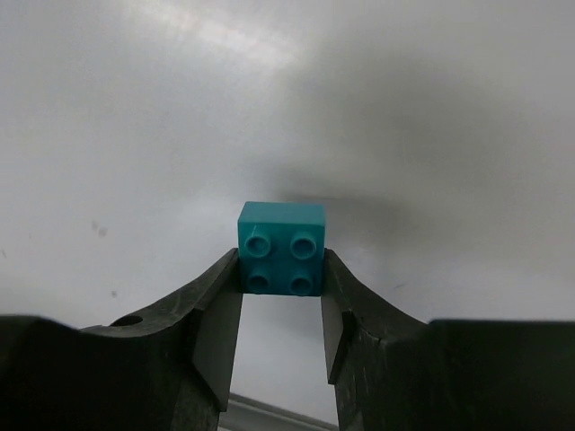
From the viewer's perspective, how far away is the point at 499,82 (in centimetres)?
15.2

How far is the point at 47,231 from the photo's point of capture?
0.628ft

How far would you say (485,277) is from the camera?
0.184 meters

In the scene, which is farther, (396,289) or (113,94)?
(396,289)

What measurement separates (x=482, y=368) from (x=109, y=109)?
18.3 centimetres

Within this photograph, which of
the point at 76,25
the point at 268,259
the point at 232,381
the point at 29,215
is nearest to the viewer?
the point at 268,259

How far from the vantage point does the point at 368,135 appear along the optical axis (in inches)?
6.42

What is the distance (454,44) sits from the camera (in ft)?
0.486

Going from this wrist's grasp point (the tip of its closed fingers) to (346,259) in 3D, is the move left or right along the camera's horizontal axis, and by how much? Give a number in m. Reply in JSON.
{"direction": "right", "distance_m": 0.033}

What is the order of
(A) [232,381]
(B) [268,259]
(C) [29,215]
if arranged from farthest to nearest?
(A) [232,381] → (C) [29,215] → (B) [268,259]

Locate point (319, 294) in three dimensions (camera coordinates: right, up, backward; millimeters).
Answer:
(9, -32, -137)

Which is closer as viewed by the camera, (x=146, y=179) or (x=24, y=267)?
(x=146, y=179)

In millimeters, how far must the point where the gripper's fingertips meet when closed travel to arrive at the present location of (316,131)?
61

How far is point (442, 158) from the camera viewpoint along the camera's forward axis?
0.164 m

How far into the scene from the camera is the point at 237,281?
12.8 cm

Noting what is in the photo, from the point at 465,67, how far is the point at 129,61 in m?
0.149

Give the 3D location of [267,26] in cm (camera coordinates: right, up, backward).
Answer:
(-1.2, 8.0, -15.0)

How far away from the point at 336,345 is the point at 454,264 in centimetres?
11.9

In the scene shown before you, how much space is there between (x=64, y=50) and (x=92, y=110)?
28mm

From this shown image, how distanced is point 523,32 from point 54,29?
203 millimetres

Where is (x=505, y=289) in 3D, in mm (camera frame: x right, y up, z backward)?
(111, -41, -185)

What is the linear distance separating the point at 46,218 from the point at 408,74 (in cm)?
19.8

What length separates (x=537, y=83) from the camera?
15.1cm

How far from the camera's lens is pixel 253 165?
0.562 feet

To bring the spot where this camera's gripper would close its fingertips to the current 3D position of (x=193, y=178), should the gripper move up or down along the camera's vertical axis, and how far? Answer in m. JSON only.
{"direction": "up", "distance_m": 0.036}

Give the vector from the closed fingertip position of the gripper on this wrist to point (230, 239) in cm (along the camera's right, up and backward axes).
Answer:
(-2.8, 0.5, -3.6)
